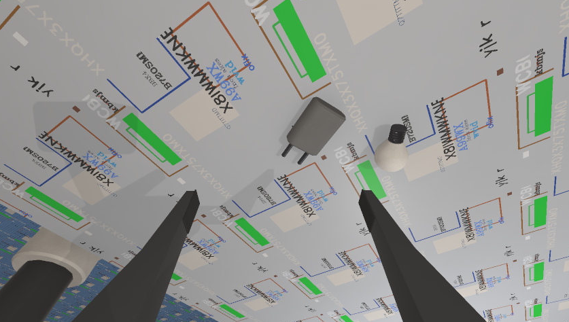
farther item, the plug at (314, 128) vs the spot at pixel (241, 319):
spot at pixel (241, 319)
front-most of the spot at pixel (141, 161), the spot at pixel (85, 43):
spot at pixel (85, 43)
nearer item, the spot at pixel (535, 167) vs the bulb at (392, 150):
bulb at (392, 150)
